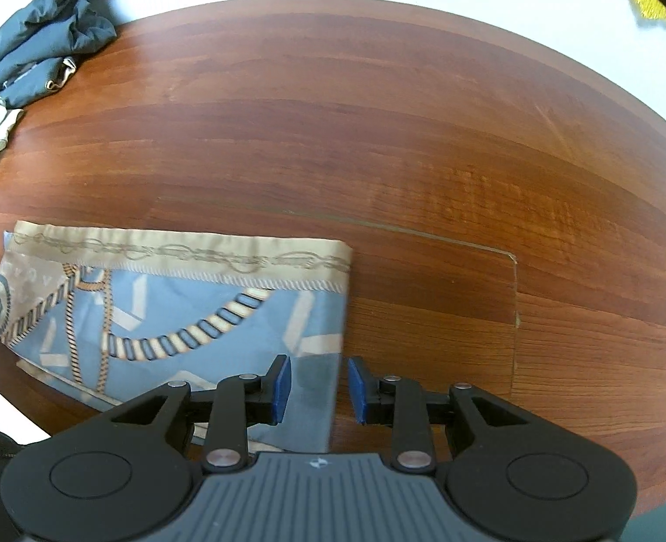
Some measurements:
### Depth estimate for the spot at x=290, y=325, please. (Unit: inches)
That's 8.0 inches.

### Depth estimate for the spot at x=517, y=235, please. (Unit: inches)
That's 9.2 inches.

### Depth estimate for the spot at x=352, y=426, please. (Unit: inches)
That's 7.0 inches.

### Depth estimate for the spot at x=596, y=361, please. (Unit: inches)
That's 7.5 inches.

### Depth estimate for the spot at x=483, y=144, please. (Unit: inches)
That's 10.7 inches.

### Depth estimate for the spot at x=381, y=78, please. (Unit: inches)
That's 12.2 inches.

